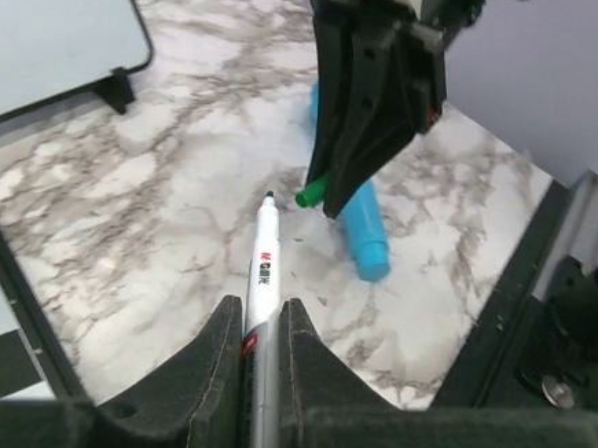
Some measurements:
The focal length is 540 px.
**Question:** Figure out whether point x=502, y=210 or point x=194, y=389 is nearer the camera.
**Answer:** point x=194, y=389

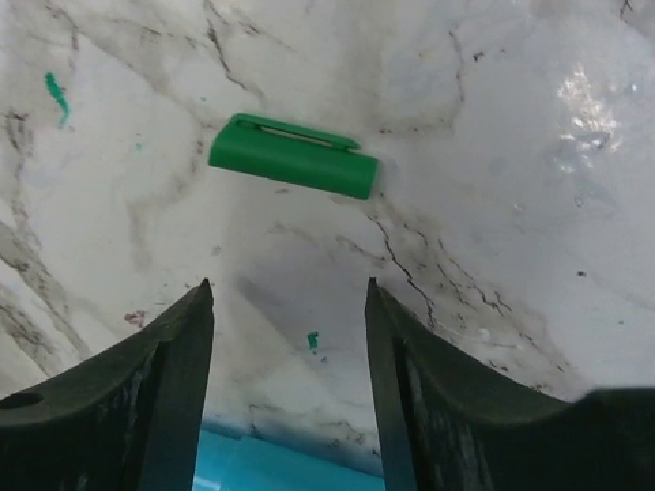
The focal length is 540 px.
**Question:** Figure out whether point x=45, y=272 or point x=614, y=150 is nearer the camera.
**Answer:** point x=614, y=150

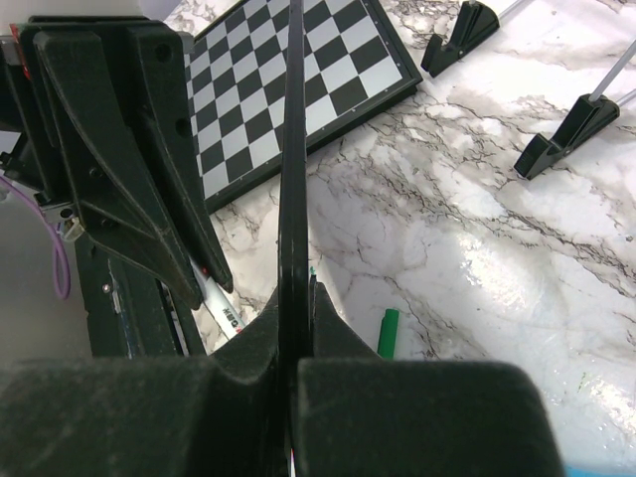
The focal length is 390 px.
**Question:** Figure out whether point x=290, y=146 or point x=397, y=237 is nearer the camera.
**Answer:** point x=290, y=146

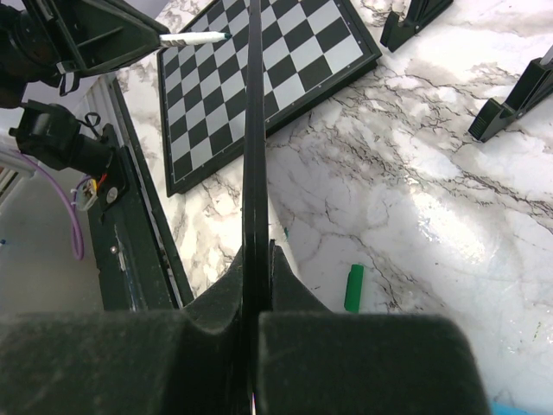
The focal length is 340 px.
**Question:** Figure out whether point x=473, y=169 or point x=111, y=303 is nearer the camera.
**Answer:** point x=473, y=169

